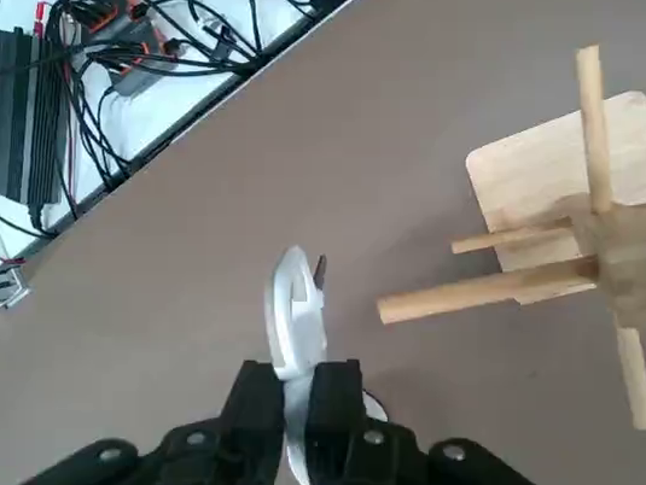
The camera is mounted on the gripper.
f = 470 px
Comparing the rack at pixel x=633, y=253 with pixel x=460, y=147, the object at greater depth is pixel x=460, y=147.
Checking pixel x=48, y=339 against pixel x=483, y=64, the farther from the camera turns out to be pixel x=48, y=339.
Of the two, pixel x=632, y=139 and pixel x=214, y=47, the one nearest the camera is pixel x=632, y=139.
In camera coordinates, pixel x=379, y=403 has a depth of 54.3 centimetres.
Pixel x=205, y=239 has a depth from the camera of 62.1 centimetres.
